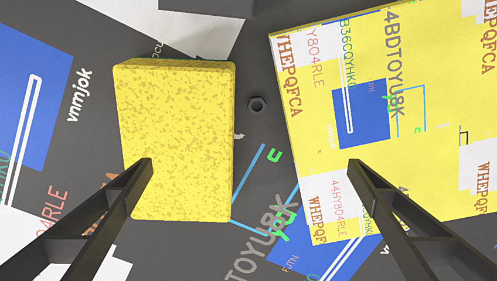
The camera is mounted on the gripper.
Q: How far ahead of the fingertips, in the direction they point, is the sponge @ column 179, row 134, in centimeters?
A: 5.0
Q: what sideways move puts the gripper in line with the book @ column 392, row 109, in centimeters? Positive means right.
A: 9.7
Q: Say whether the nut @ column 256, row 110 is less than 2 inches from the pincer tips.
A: No.
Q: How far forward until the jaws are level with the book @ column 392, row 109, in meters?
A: 0.063
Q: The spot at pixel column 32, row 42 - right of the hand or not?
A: No.
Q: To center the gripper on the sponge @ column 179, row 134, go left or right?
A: left
